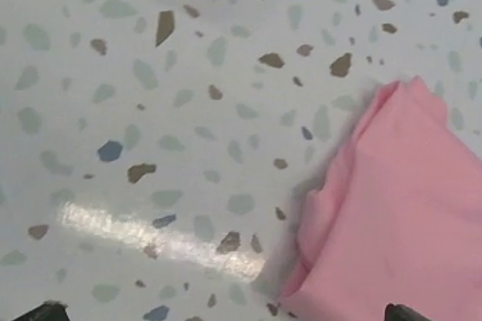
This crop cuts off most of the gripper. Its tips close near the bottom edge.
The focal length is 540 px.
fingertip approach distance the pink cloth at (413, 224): 18.4 centimeters.
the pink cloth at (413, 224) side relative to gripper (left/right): Right.
